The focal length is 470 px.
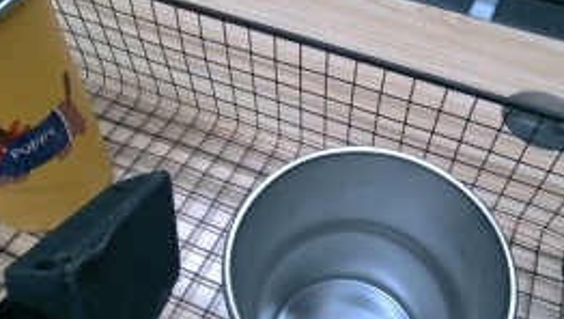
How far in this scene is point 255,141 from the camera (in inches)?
10.56

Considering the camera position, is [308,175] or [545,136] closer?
[308,175]

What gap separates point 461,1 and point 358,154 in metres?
1.476

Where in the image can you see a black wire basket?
[446,100]

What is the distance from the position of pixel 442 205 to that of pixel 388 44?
19.5 centimetres

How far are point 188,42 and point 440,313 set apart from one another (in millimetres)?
242

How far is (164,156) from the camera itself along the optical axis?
260mm

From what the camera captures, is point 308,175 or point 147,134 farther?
point 147,134

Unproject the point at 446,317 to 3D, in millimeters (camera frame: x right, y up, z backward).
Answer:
(60, -57, -162)

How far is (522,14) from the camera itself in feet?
4.510

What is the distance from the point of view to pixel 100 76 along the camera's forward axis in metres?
0.306

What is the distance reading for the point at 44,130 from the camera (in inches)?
7.47

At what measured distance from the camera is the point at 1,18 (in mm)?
154

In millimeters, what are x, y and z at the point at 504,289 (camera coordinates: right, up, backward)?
(60, -35, -118)

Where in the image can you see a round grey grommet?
(543, 119)

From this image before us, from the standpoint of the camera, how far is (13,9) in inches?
6.16

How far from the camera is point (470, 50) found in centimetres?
31.0

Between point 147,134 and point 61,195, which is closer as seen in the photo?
point 61,195

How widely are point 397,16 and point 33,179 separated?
25.5 centimetres

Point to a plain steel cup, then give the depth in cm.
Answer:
(371,287), 19.7 cm
